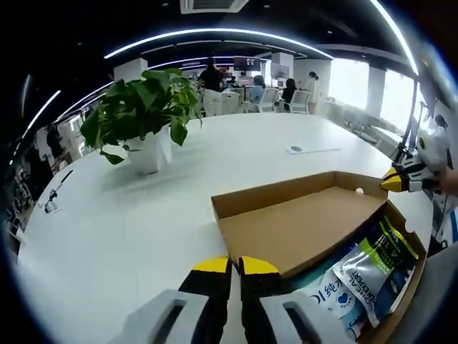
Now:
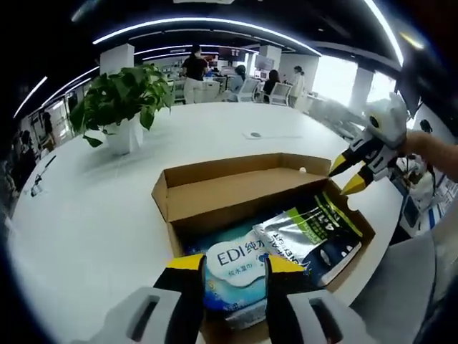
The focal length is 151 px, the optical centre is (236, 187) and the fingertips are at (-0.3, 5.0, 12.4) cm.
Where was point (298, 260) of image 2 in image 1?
[374, 295]
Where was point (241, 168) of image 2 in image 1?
[298, 192]
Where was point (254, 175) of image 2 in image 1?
[310, 199]
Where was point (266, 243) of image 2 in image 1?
[346, 283]
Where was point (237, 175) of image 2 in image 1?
[295, 200]
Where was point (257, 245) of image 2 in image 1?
[335, 286]
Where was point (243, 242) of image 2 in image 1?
[322, 285]
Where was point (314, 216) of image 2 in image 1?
[381, 244]
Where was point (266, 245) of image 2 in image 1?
[346, 285]
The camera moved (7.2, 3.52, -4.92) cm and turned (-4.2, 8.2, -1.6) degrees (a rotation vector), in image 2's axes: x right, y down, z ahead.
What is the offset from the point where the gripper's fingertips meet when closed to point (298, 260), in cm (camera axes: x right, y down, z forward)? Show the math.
Same point in image 1: (374, 295)
Lens distortion: too large to triangulate
Depth by eye ≈ 16.8 cm
Right of the camera ≈ 8.1 cm
Down from the camera ≈ 9.5 cm
Offset = (right, down, depth) - fingertips = (8.1, 9.5, 16.8) - (-0.3, 5.0, 12.4) = (8.4, 4.5, 4.4) cm
Is that point where the fingertips would close? no
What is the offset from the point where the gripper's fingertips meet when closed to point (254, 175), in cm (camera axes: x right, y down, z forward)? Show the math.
Same point in image 1: (310, 199)
Lens distortion: too large to triangulate
Depth by eye ≈ 32.4 cm
Right of the camera = (x - centre x) × depth / focal length = (254 - 236) × 32.4 / 151 = 3.9 cm
Down from the camera = (y - centre y) × depth / focal length = (175 - 187) × 32.4 / 151 = -2.6 cm
Offset = (right, down, depth) - fingertips = (3.9, -2.6, 32.4) - (-0.3, 5.0, 12.4) = (4.2, -7.6, 20.0) cm
Is that point where the fingertips would close? no
